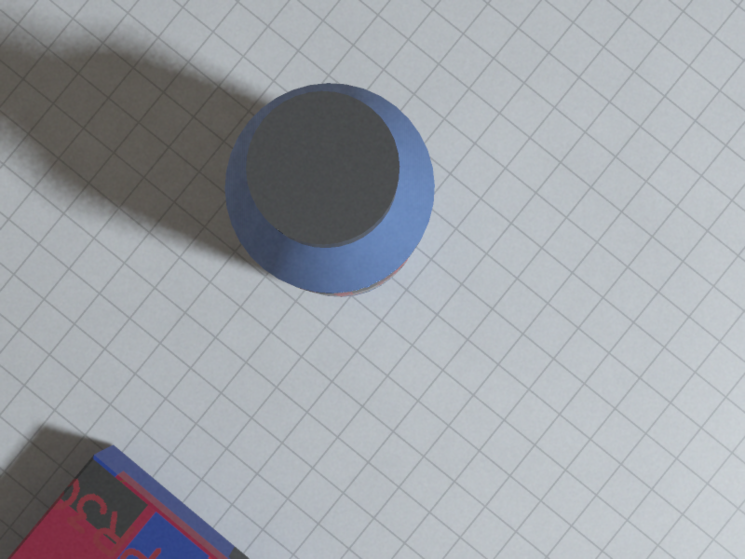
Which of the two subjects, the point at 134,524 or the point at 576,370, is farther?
the point at 576,370

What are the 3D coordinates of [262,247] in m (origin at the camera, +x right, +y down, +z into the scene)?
(-0.024, -0.007, 0.259)

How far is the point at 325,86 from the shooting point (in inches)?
10.43

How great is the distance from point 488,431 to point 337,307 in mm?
58

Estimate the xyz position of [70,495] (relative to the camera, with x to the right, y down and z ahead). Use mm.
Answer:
(-83, 59, 323)

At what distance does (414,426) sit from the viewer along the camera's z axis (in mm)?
349

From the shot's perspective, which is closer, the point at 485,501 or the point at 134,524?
the point at 134,524

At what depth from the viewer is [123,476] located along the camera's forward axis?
32.6 centimetres

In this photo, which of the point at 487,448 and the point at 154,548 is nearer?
the point at 154,548

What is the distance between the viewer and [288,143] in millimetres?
230

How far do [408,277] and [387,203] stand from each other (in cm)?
12.2

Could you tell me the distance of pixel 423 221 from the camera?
10.39 inches

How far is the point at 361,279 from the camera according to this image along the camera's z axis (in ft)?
0.862

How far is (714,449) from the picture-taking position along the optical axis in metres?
0.349

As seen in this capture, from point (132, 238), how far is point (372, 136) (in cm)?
14.1

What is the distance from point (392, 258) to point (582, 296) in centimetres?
10.6

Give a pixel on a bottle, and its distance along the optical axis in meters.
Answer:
[330,189], 0.230 meters

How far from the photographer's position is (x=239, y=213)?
26.0 cm
